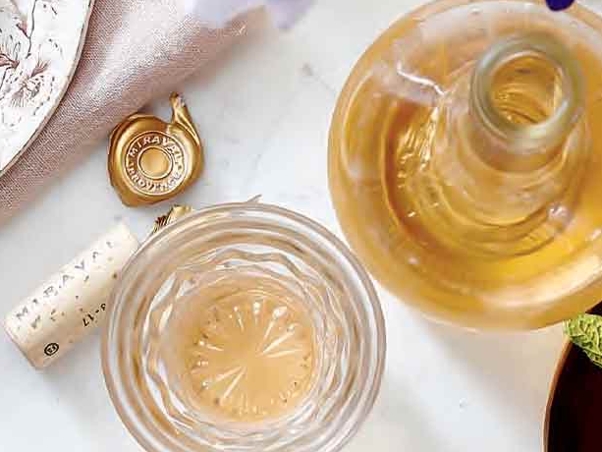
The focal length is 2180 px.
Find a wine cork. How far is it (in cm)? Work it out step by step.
Location: (71, 299)
Opposite edges: (24, 351), (131, 232)
Span in pixels = sqrt((131 - 24)**2 + (351 - 232)**2) = 160 px
Actual span ~ 5.0 cm
Depth = focal length * actual span / span in pixels = 2180 * 5.0 / 160 = 68.1 cm
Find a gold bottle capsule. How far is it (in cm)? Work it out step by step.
Location: (155, 156)
Opposite edges: (116, 193), (191, 120)
Span in pixels = sqrt((191 - 116)**2 + (193 - 120)**2) = 105 px
Actual span ~ 3.3 cm
Depth = focal length * actual span / span in pixels = 2180 * 3.3 / 105 = 68.5 cm
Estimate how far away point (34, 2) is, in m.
0.671
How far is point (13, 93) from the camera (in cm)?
67.3
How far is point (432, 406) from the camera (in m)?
0.686
